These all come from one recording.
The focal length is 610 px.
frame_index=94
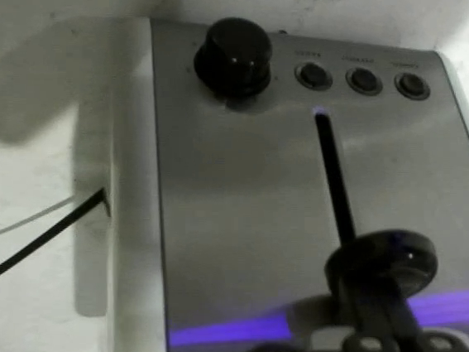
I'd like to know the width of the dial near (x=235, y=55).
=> 2.8cm.
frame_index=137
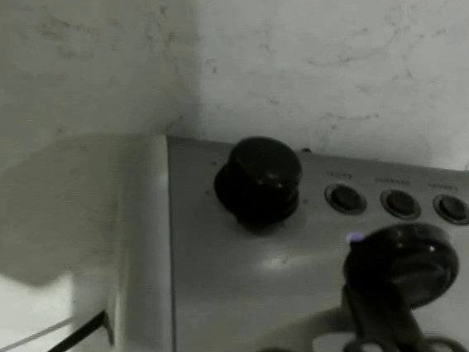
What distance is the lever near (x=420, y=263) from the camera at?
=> 16.0cm.
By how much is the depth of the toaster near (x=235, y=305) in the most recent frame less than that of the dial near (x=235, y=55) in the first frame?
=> 3.2cm.
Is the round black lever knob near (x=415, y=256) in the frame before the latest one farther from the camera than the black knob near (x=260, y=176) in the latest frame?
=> No.
